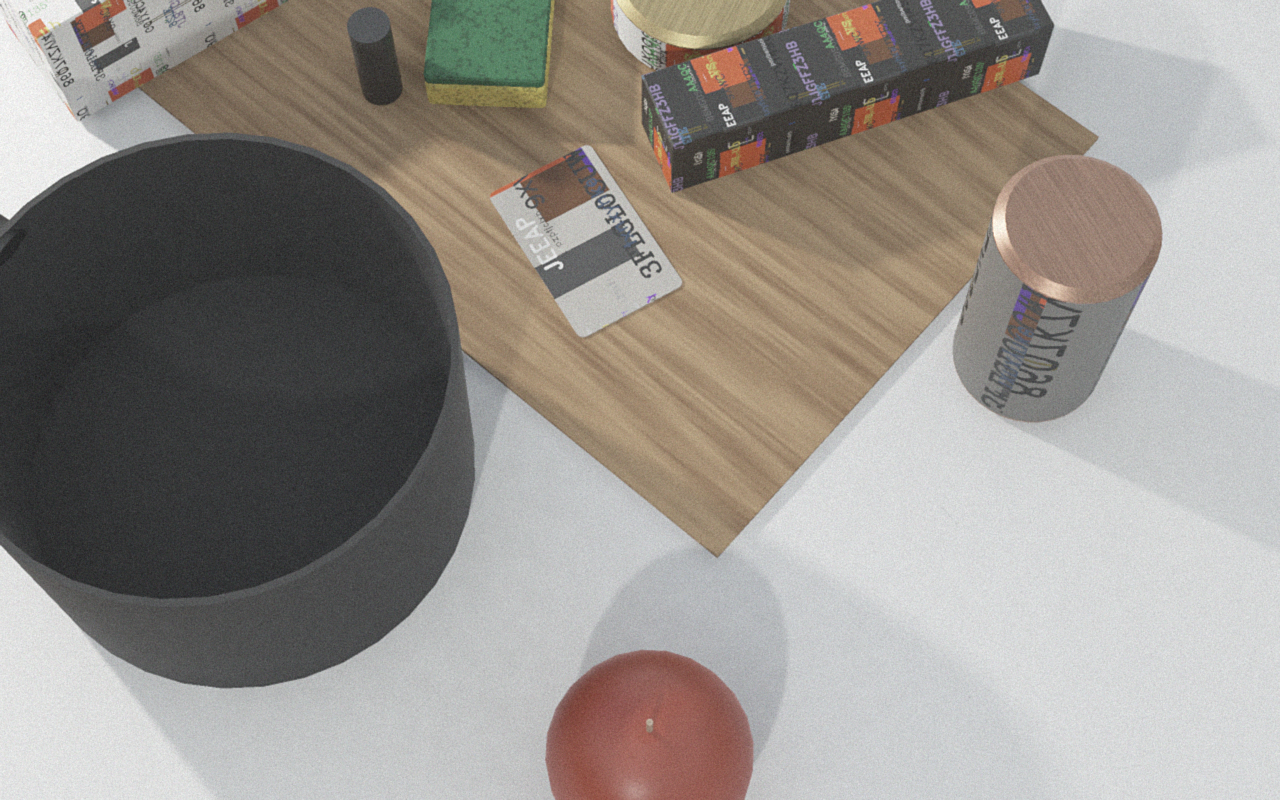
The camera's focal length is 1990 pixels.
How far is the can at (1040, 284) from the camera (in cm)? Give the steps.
Real size ≈ 6.3 cm
Endpoints: (977, 263), (1130, 314)
Size in pixels = √((1130 − 977)² + (314 − 263)²) = 161 px
Depth = focal length × real size ÷ size in pixels = 1990 × 6.3 ÷ 161 = 77.9 cm
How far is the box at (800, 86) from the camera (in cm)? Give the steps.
Real size ≈ 19.0 cm
Endpoints: (648, 136), (1045, 8)
Size in pixels = √((1045 − 648)² + (136 − 8)²) = 417 px
Depth = focal length × real size ÷ size in pixels = 1990 × 19.0 ÷ 417 = 90.7 cm
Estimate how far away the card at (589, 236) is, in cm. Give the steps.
Real size ≈ 5.4 cm
Endpoints: (536, 271), (633, 209)
Size in pixels = √((633 − 536)² + (271 − 209)²) = 115 px
Depth = focal length × real size ÷ size in pixels = 1990 × 5.4 ÷ 115 = 93.4 cm
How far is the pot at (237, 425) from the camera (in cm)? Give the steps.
Real size ≈ 22.4 cm
Endpoints: (237, 133), (237, 687)
Size in pixels = 687 − 133 = 554 px
Depth = focal length × real size ÷ size in pixels = 1990 × 22.4 ÷ 554 = 80.5 cm
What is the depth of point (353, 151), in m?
0.928
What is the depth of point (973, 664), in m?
0.827
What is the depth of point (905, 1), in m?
0.911
